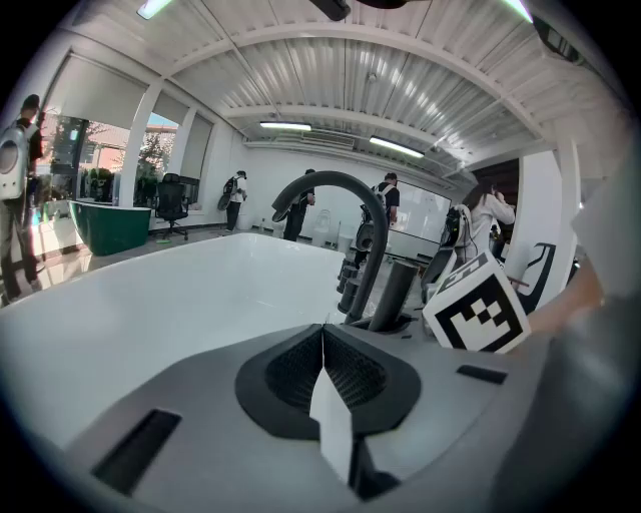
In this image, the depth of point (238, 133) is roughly 3.13 meters.
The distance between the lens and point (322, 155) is 3.62 meters.
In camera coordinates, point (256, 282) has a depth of 0.95 meters.
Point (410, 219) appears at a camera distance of 2.41 meters.
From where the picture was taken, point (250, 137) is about 3.45 meters away.
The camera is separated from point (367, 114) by 2.10 meters.
